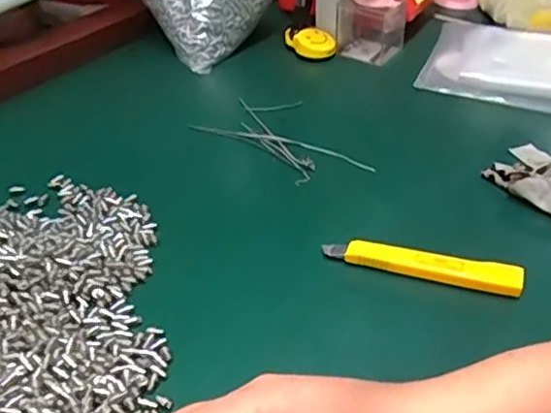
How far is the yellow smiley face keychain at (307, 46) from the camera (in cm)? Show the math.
Edge pixels: (284, 43), (336, 43)
Real span ≈ 5.5 cm
Span in pixels = 336 − 284 = 52 px
Focal length ≈ 610 px
Depth = focal length × real span / span in pixels = 610 × 5.5 / 52 = 64.5 cm
